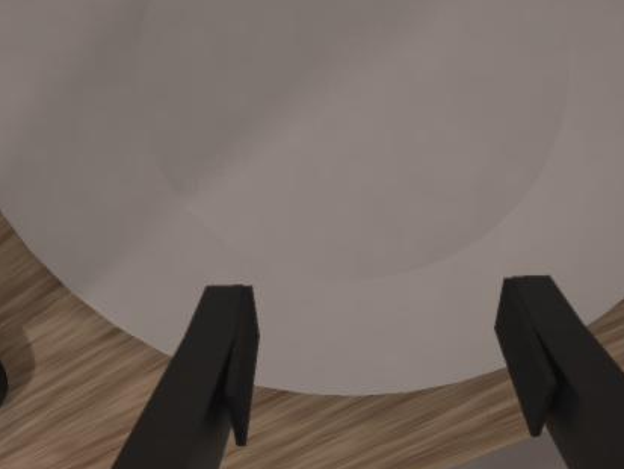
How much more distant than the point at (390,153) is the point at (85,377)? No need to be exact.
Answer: Approximately 9 centimetres.
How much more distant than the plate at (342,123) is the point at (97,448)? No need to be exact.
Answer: Approximately 13 centimetres.
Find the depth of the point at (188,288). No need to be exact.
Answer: It's roughly 24 centimetres from the lens.
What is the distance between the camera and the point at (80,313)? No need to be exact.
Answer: Depth: 27 centimetres.
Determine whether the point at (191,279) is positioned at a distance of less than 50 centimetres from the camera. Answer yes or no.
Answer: Yes
